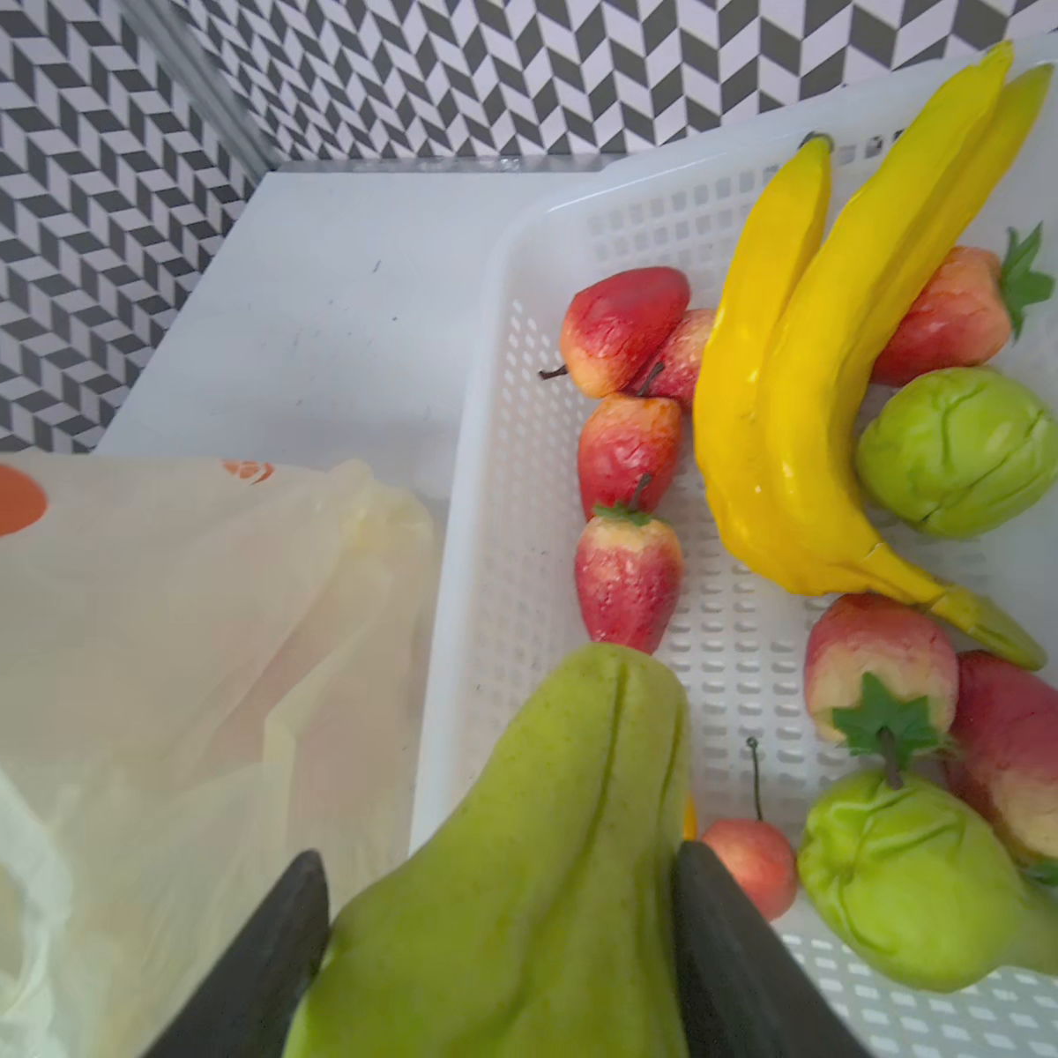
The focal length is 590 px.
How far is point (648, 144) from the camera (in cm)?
44.4
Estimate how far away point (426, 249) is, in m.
0.509
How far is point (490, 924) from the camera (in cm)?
7.7
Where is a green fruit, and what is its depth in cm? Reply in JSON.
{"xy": [966, 446], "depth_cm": 22.5}
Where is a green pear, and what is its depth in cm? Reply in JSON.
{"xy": [913, 883], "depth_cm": 18.4}
